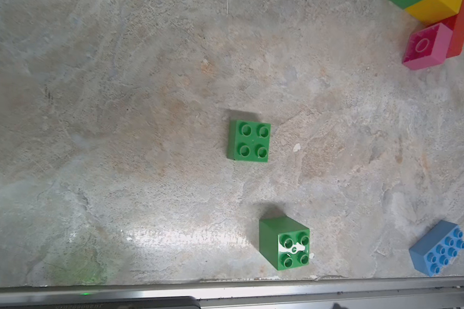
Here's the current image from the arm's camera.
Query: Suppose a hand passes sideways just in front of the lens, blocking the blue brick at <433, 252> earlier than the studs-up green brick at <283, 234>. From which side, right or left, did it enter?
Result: right
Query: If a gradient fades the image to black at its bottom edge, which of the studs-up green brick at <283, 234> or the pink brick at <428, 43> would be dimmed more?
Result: the studs-up green brick
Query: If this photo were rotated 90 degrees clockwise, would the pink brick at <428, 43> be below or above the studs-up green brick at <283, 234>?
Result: below
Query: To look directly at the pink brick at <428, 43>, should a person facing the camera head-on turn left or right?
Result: left
